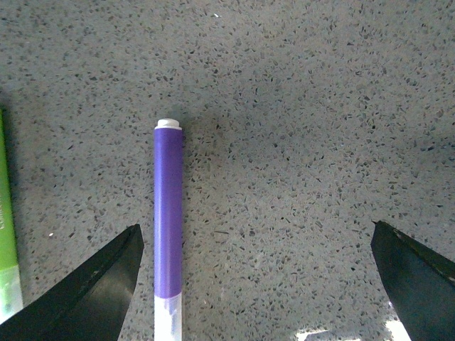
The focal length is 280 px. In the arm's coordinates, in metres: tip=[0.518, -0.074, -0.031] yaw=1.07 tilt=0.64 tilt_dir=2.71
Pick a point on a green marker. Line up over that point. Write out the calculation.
Green marker: at (11, 305)
Where the gripper would land: (246, 224)
Error right in the image ≈ -0.134 m
Error up in the image ≈ -0.049 m
Image right, in the arm's axes = (cos(yaw), sin(yaw)) = (cos(1.07), sin(1.07)) = (0.480, 0.877)
Image up, in the arm's axes = (-sin(yaw), cos(yaw)) = (-0.877, 0.480)
Move = error right * image right + error up * image up = -0.134 * (0.480, 0.877) + (-0.049) * (-0.877, 0.480) = (-0.021, -0.141) m
Target = tip + move = (0.518, -0.074) + (-0.021, -0.141) = (0.497, -0.215) m
Length of the move = sqrt((-0.021)^2 + (-0.141)^2) = 0.143 m
Lined up before moving (within 0.02 m)? 0.143 >= 0.02, so no
